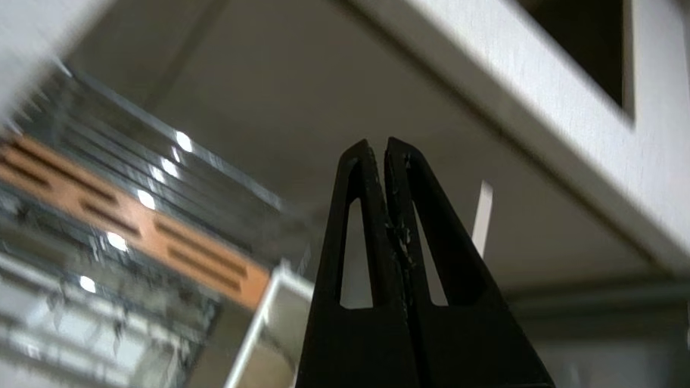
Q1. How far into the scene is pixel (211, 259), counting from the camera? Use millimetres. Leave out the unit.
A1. 539

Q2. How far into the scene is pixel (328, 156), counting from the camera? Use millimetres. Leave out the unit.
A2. 672

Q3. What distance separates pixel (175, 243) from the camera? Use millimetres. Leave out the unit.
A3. 525

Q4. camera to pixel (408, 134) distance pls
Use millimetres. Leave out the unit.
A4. 585

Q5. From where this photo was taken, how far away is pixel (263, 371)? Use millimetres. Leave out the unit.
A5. 548

